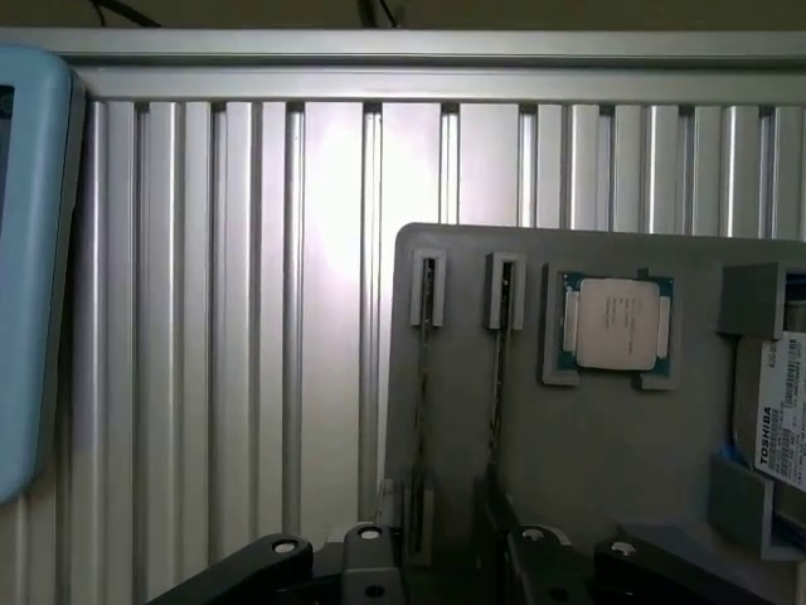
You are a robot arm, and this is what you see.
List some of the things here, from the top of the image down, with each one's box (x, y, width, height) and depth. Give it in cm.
light blue plastic case: [0, 45, 84, 458], 22.2 cm
gray plastic tray: [385, 224, 421, 329], 24.4 cm
computer CPU chip: [558, 272, 116, 102], 23.1 cm

